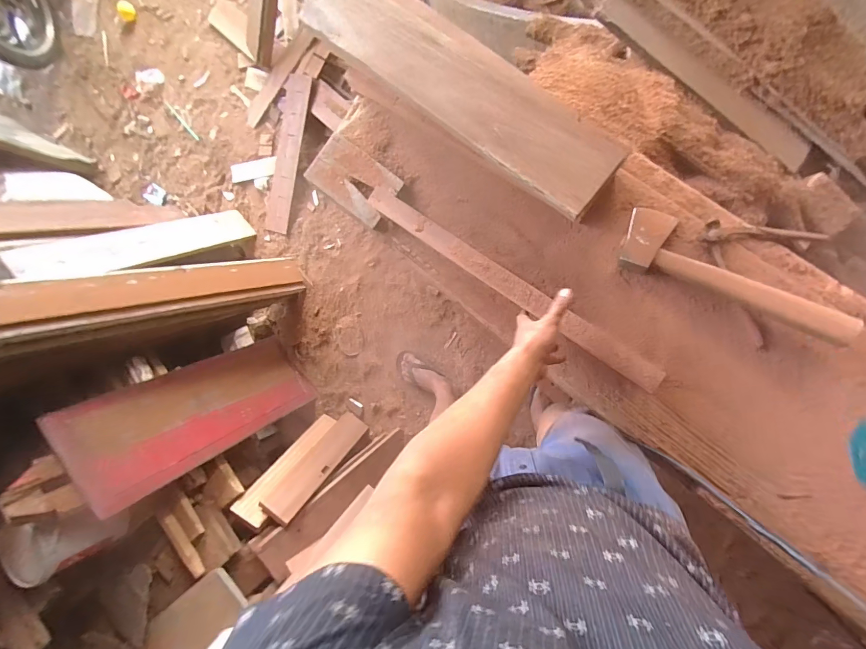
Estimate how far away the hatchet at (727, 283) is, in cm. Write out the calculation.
Edge pixels: (626, 232), (863, 321)
Physical size ≈ 41.9 cm
Apparent size = √((863 − 626)² + (321 − 232)²) = 253 px
Focal length ≈ 380 px
Depth = focal length × physical size / apparent size = 380 × 41.9 / 253 = 62.9 cm
